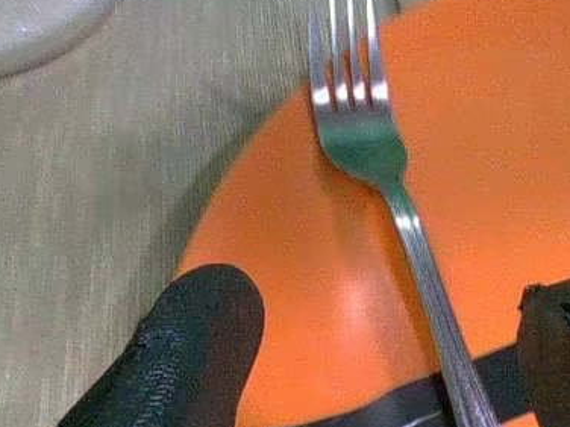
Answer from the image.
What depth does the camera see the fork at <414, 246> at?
156 millimeters
